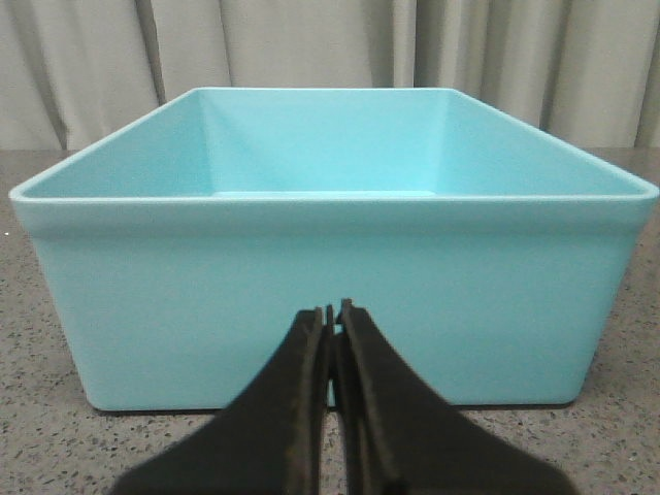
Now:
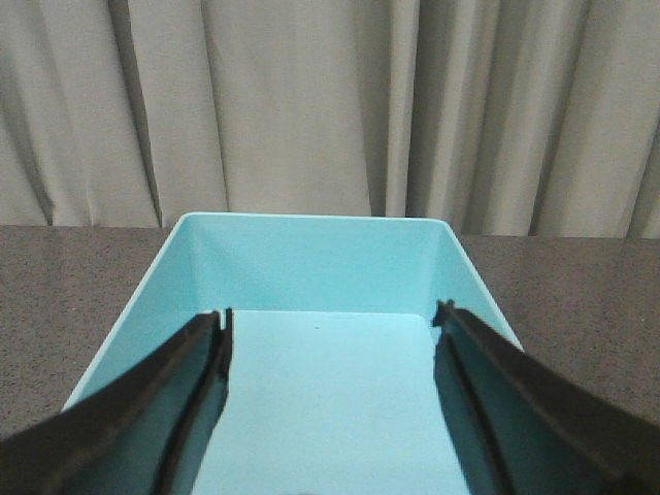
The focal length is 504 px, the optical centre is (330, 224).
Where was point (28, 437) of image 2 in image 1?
on the gripper
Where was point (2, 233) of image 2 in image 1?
[18, 155]
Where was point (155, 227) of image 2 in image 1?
hidden
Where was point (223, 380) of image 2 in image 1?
on the gripper
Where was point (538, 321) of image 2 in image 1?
hidden
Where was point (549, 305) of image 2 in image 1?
hidden
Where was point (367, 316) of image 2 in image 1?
[379, 194]
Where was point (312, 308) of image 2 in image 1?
[325, 190]
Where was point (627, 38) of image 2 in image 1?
out of view
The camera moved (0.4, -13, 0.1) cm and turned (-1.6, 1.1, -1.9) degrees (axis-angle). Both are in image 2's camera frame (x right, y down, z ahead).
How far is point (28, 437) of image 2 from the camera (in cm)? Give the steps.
In image 1: it moves with the camera, so can't triangulate
Estimated depth ≈ 6.6 cm
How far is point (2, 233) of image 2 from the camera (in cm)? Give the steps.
In image 1: (18, 155)
Lens distortion: small
Corrected for the turn = (18, 155) rotated by (1.6, -1.1, 1.9) degrees = (6, 129)
Shift in y = 129 - 233 = -104 px
Pixels from centre = 129 - 224 = -95 px
Depth = (focal length · move down - pixels from centre · move ahead) / shift = (504 · (-13) - (-95) · 0.1) / (-104) = (-6552 - (-9.5)) / (-104) = -6542.5 / (-104) = 62.9 cm
